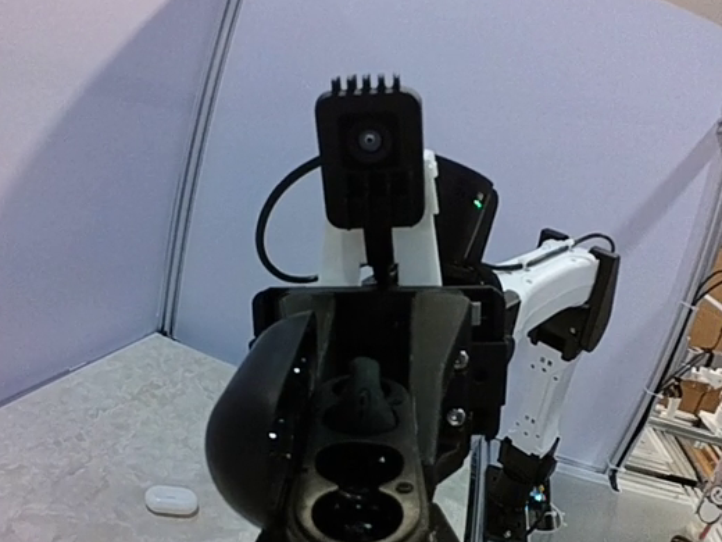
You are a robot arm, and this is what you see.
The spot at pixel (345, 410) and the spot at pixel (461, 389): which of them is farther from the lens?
the spot at pixel (461, 389)
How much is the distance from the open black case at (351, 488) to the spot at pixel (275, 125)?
90.5 cm
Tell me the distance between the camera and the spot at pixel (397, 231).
18.4 cm
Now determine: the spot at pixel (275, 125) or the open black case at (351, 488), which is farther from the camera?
the spot at pixel (275, 125)
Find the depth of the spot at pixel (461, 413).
16.1 cm
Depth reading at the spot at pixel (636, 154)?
74.0 cm
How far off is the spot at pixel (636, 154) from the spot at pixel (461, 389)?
77.9 cm
